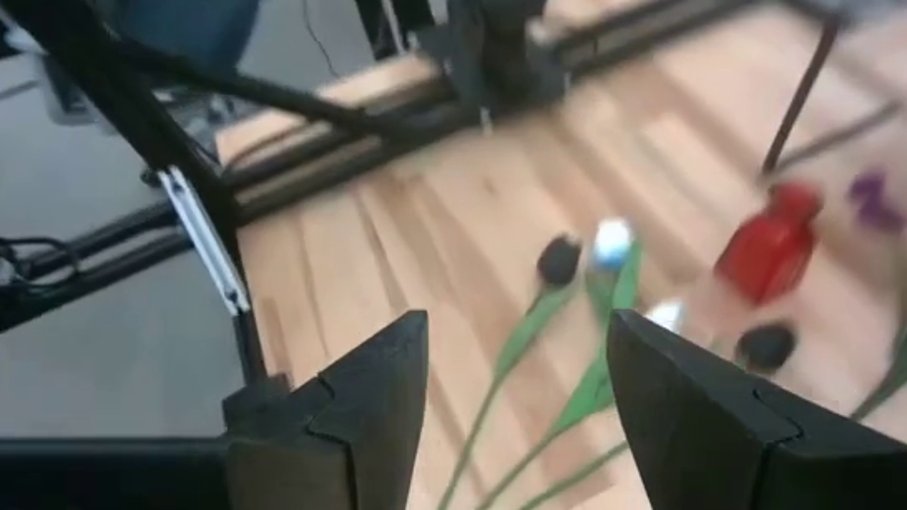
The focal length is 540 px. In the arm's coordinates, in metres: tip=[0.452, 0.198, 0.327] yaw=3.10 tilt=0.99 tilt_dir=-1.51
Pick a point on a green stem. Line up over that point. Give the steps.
Green stem: at (575, 477)
Spot straight below the gripper: below the image
Gap right in the image: about 0.018 m
Gap up in the image: about 0.038 m
Image right, in the arm's axes = (cos(yaw), sin(yaw)) = (cos(3.10), sin(3.10)) = (-0.999, 0.042)
Image up, in the arm's axes = (-sin(yaw), cos(yaw)) = (-0.042, -0.999)
Move = gap right * image right + gap up * image up = 0.018 * (-0.999, 0.042) + 0.038 * (-0.042, -0.999) = (-0.020, -0.037) m
New position = tip + move = (0.452, 0.198) + (-0.020, -0.037) = (0.432, 0.161) m
Distance to move = sqrt((-0.020)^2 + (-0.037)^2) = 0.042 m
Lined up already (within 0.02 m)? 0.042 >= 0.02, so no
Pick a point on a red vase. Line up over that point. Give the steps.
Red vase: at (763, 259)
Spot straight below the gripper: below the image
Gap right in the image: about 0.180 m
Gap up in the image: about 0.184 m
Image right, in the arm's axes = (cos(yaw), sin(yaw)) = (cos(3.10), sin(3.10)) = (-0.999, 0.042)
Image up, in the arm's axes = (-sin(yaw), cos(yaw)) = (-0.042, -0.999)
Move = gap right * image right + gap up * image up = 0.180 * (-0.999, 0.042) + 0.184 * (-0.042, -0.999) = (-0.188, -0.176) m
New position = tip + move = (0.452, 0.198) + (-0.188, -0.176) = (0.264, 0.022) m
Distance to move = sqrt((-0.188)^2 + (-0.176)^2) = 0.258 m
Lined up already (within 0.02 m)? 0.258 >= 0.02, so no
